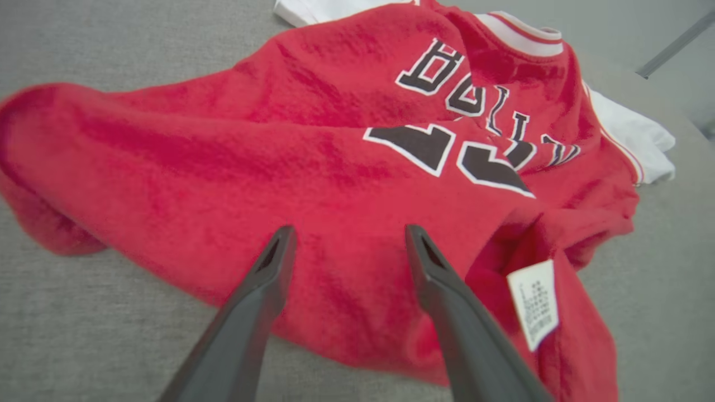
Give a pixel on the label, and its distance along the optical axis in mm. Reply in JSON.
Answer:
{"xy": [533, 305], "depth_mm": 101}

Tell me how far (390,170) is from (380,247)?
0.121 ft

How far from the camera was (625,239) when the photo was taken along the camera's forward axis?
205mm

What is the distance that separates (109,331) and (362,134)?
5.13 inches

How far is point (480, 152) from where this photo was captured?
144 mm

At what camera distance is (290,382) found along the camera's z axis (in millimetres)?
107

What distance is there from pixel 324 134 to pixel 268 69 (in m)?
0.06

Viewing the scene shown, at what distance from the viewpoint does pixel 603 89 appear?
13.92 inches

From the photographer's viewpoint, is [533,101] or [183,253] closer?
[183,253]

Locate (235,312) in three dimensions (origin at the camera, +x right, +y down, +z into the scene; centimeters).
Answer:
(-3.1, 2.5, 6.8)

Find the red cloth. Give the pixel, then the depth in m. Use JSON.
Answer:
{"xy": [334, 139], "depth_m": 0.129}

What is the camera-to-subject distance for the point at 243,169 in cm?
12.1

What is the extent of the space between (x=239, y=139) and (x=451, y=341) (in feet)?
0.36

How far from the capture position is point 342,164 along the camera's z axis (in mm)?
128

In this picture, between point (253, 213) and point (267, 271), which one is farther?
point (253, 213)

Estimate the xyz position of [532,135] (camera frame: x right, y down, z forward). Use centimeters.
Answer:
(12.9, -5.6, 20.0)

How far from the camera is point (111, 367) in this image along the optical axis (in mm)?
92

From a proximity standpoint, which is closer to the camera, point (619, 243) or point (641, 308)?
point (641, 308)

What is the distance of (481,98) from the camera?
19.2 cm
